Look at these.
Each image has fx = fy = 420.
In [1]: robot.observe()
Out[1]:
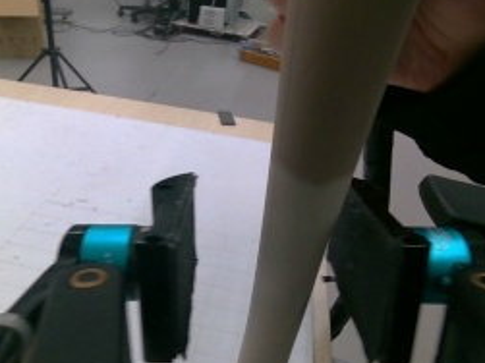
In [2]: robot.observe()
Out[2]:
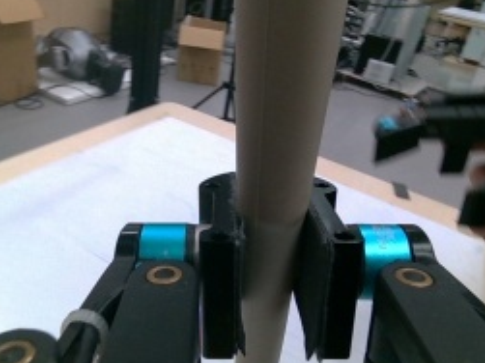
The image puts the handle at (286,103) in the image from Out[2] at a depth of 6.9 centimetres.
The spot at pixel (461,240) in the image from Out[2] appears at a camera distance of 53.3 centimetres.
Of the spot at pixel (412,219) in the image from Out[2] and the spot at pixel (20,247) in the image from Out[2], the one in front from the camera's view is the spot at pixel (20,247) in the image from Out[2].
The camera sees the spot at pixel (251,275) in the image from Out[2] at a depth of 9.2 centimetres.
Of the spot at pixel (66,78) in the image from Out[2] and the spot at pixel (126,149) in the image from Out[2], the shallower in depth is the spot at pixel (126,149) in the image from Out[2].
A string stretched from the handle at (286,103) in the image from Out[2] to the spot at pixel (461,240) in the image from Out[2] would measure 54.0 centimetres.
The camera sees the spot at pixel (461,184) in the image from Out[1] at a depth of 40.1 centimetres.
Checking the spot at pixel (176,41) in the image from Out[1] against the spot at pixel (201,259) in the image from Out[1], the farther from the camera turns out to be the spot at pixel (176,41) in the image from Out[1].
